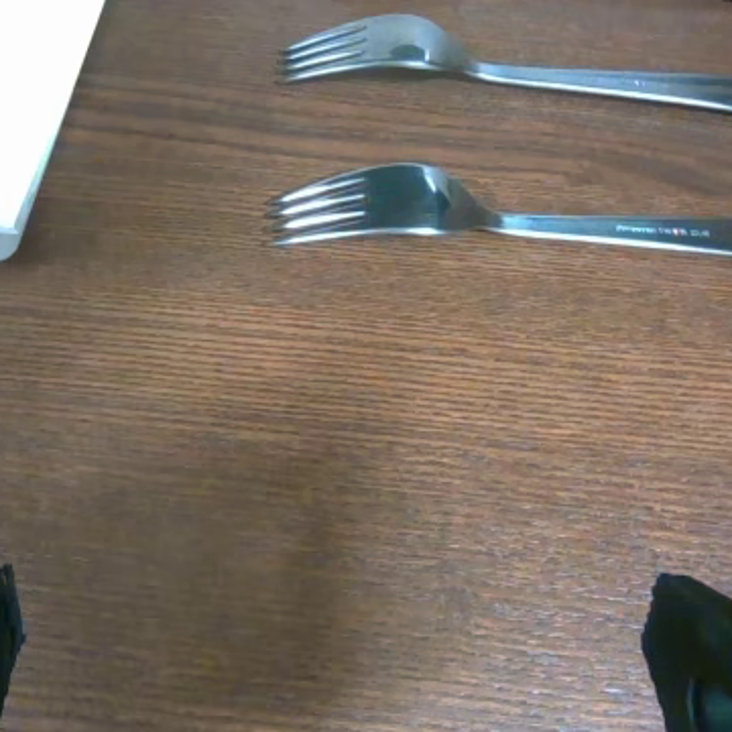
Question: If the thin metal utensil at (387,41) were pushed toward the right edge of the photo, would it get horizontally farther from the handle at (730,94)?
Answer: No.

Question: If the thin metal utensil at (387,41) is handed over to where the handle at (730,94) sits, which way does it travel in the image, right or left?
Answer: Right.

